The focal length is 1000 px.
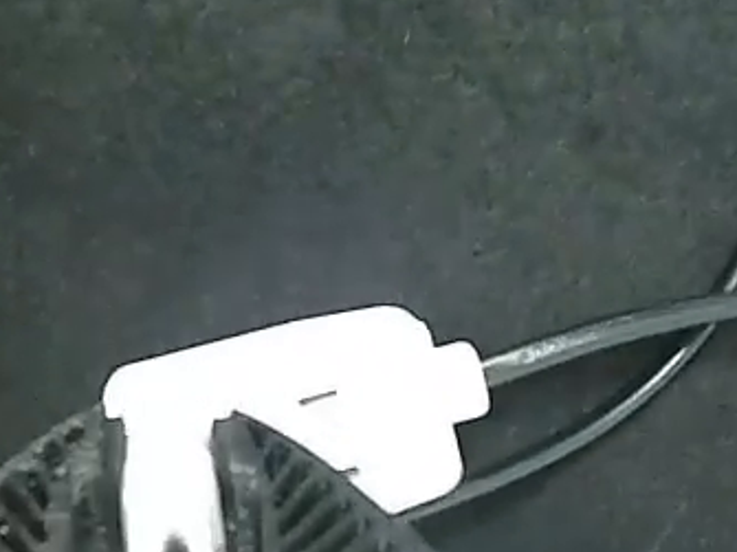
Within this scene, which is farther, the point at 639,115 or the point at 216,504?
the point at 639,115

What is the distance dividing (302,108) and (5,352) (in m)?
0.062

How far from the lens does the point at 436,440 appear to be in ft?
0.467

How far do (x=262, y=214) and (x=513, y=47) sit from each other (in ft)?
0.163

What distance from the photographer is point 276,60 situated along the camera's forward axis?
0.163 meters

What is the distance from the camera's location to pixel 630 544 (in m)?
0.169

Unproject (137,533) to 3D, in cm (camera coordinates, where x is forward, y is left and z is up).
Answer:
(11.8, 2.8, -3.1)

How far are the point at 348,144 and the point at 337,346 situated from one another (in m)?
0.038

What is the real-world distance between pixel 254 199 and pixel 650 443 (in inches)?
2.99

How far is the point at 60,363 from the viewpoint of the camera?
0.153 meters

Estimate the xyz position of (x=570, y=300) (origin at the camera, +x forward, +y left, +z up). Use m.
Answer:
(0.170, -0.033, -0.004)

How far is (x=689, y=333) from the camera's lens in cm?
17.3

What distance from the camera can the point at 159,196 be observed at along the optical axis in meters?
0.158

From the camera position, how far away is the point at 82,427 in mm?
121

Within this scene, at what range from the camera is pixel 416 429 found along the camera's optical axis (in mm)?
142

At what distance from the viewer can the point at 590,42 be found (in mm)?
173

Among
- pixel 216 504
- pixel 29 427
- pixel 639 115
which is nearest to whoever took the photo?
pixel 216 504

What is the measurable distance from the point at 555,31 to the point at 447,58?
0.061 ft

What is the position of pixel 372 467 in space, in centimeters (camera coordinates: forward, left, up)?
(13.9, -0.1, -2.7)

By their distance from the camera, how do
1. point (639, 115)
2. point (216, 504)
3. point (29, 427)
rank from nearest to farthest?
1. point (216, 504)
2. point (29, 427)
3. point (639, 115)

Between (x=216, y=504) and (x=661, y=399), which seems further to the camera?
(x=661, y=399)

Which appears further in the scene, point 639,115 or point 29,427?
point 639,115

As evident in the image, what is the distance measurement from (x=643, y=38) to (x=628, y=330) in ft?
0.159
